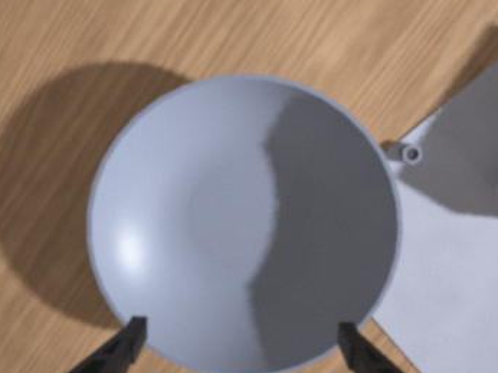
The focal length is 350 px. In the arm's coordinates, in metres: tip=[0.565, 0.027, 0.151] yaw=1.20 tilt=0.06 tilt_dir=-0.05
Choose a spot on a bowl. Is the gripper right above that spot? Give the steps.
Bowl: pixel (245, 225)
Where the gripper would land: (242, 229)
Gap right in the picture ≈ 0.003 m
Gap up in the picture ≈ 0.004 m
Picture right, in the arm's axes = (cos(yaw), sin(yaw)) = (cos(1.20), sin(1.20)) = (0.362, 0.932)
Picture up, in the arm's axes = (-sin(yaw), cos(yaw)) = (-0.932, 0.362)
Move = gap right × picture right + gap up × picture up = 0.003 × (0.362, 0.932) + 0.004 × (-0.932, 0.362) = (-0.003, 0.004) m
Goal = tip + move = (0.565, 0.027) + (-0.003, 0.004) = (0.562, 0.031) m
Length of the move = √((-0.003)² + 0.004²) = 0.005 m
Lined up (within 0.02 m)? 0.005 < 0.02, so yes
